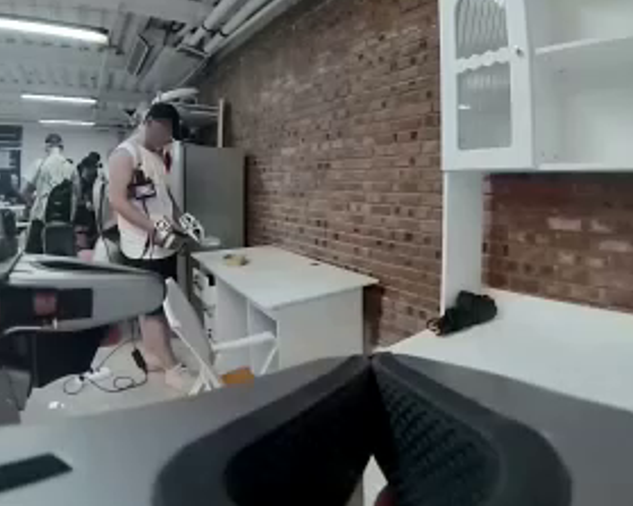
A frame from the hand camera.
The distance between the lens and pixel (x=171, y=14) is 2.70 m.
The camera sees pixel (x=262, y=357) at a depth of 1.59 m.
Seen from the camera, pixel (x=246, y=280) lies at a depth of 1.78 m.
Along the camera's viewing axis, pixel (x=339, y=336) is 1.68 m out.
